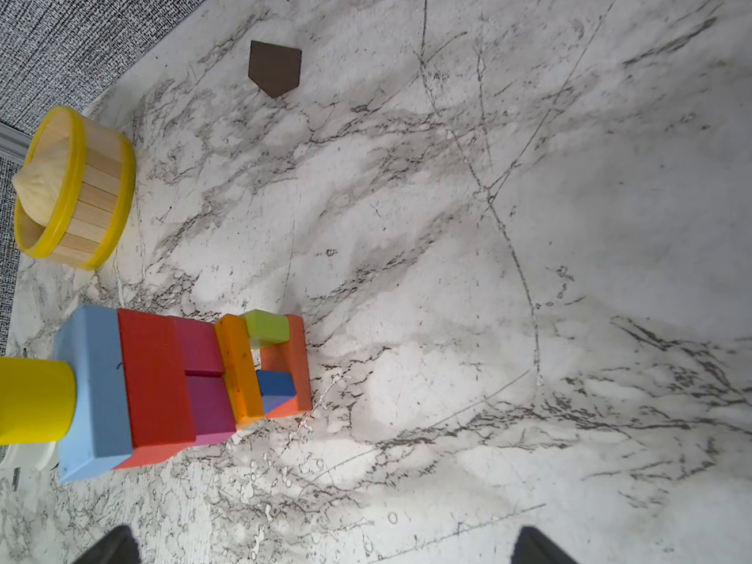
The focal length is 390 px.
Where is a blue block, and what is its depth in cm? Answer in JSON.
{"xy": [95, 448], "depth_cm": 13.7}
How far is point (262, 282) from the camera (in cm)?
29.2
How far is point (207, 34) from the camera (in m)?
0.39
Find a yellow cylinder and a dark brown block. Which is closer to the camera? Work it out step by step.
Yellow cylinder: pixel (14, 397), depth ≈ 13.4 cm
Dark brown block: pixel (275, 61), depth ≈ 29.4 cm
Compare the depths: 13.4 < 29.4
Closer to the camera: yellow cylinder
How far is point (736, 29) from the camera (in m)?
0.15
